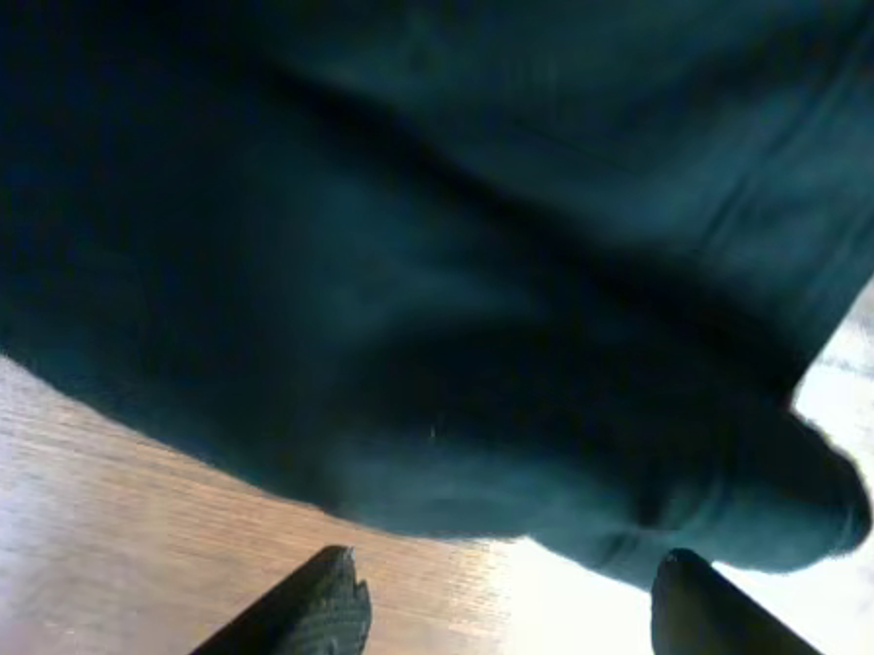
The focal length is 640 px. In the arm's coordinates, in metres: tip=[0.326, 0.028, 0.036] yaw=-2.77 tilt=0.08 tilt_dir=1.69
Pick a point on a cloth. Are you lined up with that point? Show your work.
Cloth: at (439, 252)
Where the gripper would land: (510, 407)
Error right in the picture ≈ -0.013 m
Error up in the picture ≈ 0.036 m
Picture right, in the arm's axes = (cos(yaw), sin(yaw)) = (cos(-2.77), sin(-2.77)) = (-0.932, -0.363)
Picture up, in the arm's axes = (-sin(yaw), cos(yaw)) = (0.363, -0.932)
Move = error right × picture right + error up × picture up = -0.013 × (-0.932, -0.363) + 0.036 × (0.363, -0.932) = (0.025, -0.029) m
Goal = tip + move = (0.326, 0.028) + (0.025, -0.029) = (0.351, -0.001) m
Distance to move = √(0.025² + (-0.029)²) = 0.038 m
Lined up (within 0.02 m)? 0.038 ≥ 0.02, so no
